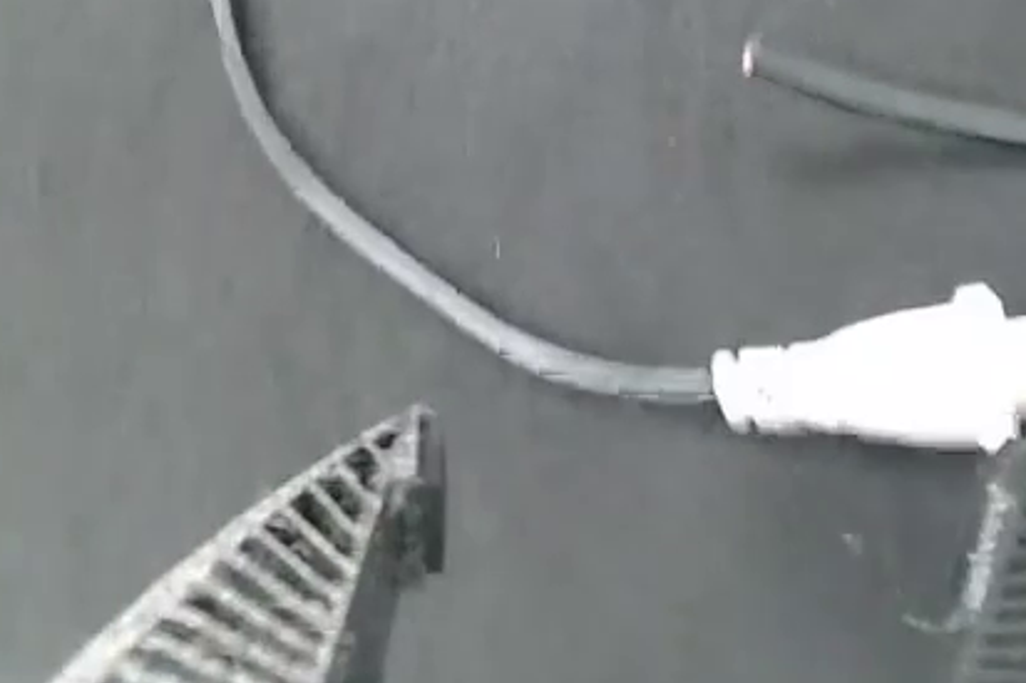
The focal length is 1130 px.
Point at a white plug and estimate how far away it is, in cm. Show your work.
Pixel: (950, 376)
Edges: (917, 308), (952, 448)
Size in pixels = sqrt((952 - 917)^2 + (448 - 308)^2) = 144 px
True size ≈ 2.0 cm
Distance = focal length * true size / size in pixels = 1130 * 2.0 / 144 = 15.7 cm
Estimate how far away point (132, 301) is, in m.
0.199
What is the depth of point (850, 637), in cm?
16.1
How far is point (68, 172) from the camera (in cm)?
20.6
